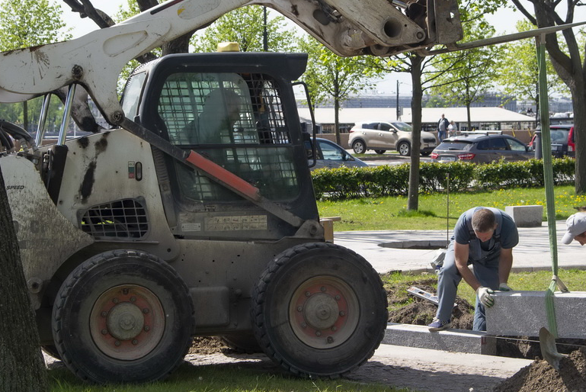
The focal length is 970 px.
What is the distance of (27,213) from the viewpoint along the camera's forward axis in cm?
714

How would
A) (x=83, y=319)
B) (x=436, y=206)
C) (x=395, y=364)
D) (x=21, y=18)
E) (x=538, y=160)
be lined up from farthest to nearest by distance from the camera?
(x=21, y=18) → (x=538, y=160) → (x=436, y=206) → (x=395, y=364) → (x=83, y=319)

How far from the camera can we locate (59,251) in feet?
23.6

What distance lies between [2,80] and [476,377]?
4.24 meters

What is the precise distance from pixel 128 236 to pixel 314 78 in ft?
125

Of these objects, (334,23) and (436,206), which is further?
(436,206)

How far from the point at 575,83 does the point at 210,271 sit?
16654 mm

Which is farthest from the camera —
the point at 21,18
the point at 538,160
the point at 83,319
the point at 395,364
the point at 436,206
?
the point at 21,18

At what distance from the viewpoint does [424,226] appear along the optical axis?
58.4 ft

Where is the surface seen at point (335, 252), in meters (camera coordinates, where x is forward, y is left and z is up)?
(7.35, -0.32, -0.42)

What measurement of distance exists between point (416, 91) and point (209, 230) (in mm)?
13942

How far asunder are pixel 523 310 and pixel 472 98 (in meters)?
47.1

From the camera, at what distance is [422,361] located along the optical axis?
8.15m

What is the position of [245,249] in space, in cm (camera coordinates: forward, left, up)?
(761, 36, -41)

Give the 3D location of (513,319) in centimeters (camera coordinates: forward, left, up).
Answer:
(743, -170, -96)

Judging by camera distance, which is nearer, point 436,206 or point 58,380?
point 58,380

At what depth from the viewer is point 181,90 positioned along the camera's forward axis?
7595 mm

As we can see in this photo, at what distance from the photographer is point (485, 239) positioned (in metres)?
8.04

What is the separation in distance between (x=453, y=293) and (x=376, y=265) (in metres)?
4.63

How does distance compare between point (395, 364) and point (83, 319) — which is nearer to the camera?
point (83, 319)

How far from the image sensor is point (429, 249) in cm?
1509

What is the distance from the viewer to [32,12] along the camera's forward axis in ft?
117

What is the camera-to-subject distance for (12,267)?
17.1 feet
